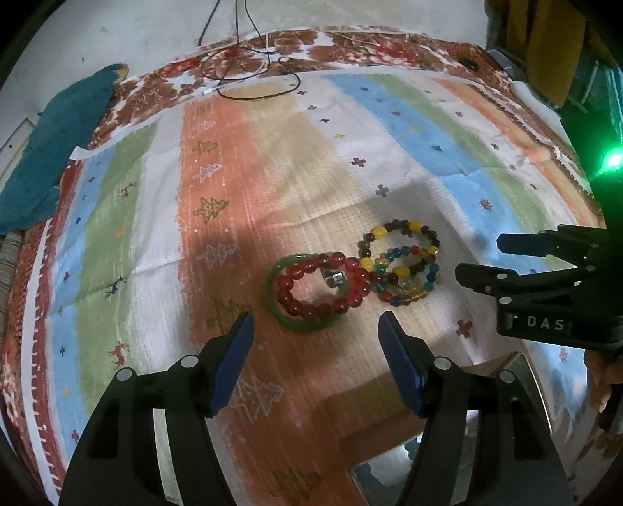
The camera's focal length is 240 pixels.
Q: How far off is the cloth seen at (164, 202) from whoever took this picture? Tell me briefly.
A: Roughly 25.4 centimetres from the viewpoint.
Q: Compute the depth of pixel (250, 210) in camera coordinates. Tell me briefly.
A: The depth is 24.9 centimetres.
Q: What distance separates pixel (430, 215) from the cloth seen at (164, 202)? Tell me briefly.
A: Roughly 32.1 centimetres.
